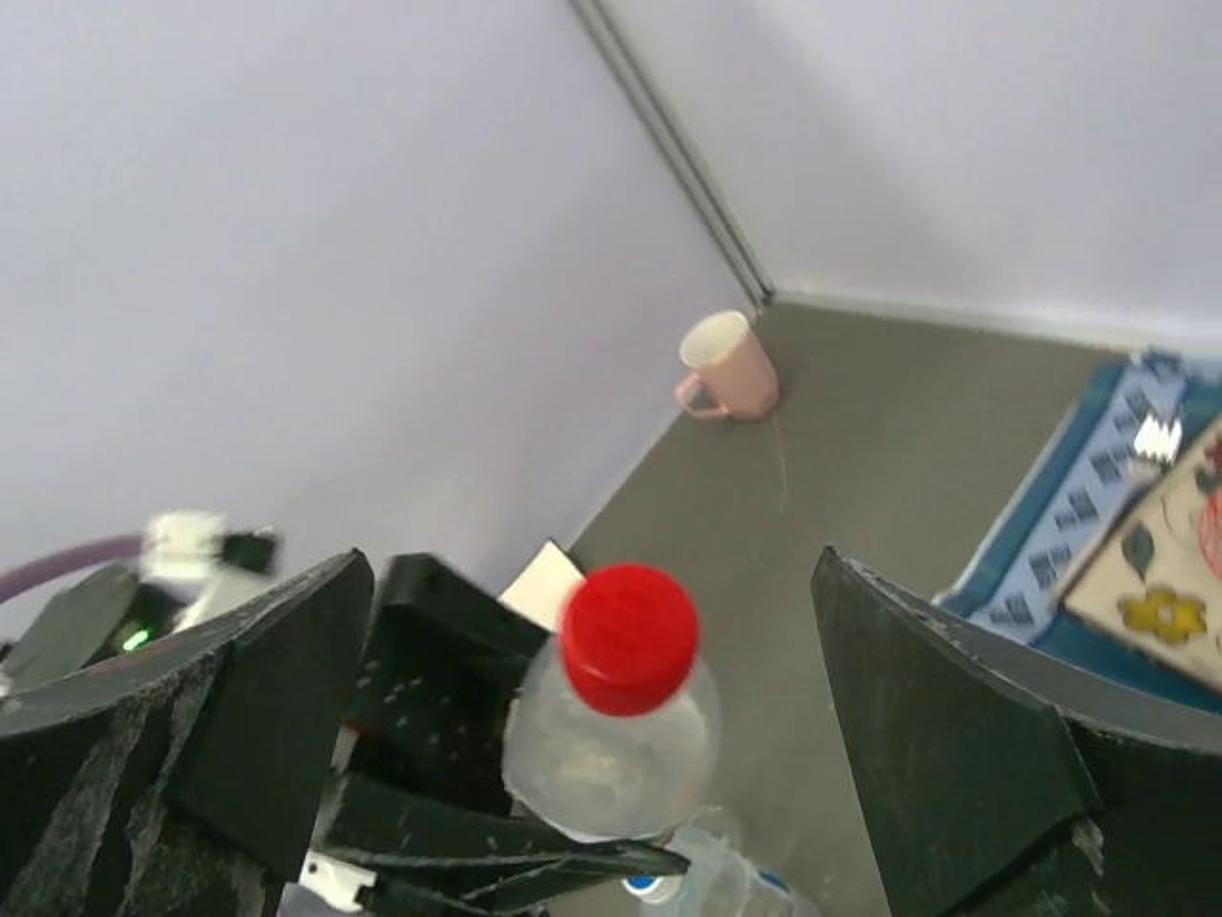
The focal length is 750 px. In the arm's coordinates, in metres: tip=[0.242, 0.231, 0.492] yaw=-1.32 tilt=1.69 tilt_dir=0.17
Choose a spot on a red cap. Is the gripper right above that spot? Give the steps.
Red cap: pixel (631, 625)
Going straight down, the gripper lands at: (652, 628)
Error right in the image ≈ -0.005 m
Error up in the image ≈ 0.001 m
Image right, in the arm's axes = (cos(yaw), sin(yaw)) = (cos(-1.32), sin(-1.32)) = (0.248, -0.969)
Image up, in the arm's axes = (-sin(yaw), cos(yaw)) = (0.969, 0.248)
Move = error right × image right + error up × image up = -0.005 × (0.248, -0.969) + 0.001 × (0.969, 0.248) = (0.000, 0.005) m
New position = tip + move = (0.242, 0.231) + (0.000, 0.005) = (0.242, 0.236) m
Length of the move = √(0.000² + 0.005²) = 0.005 m
Lined up (within 0.02 m)? 0.005 < 0.02, so yes
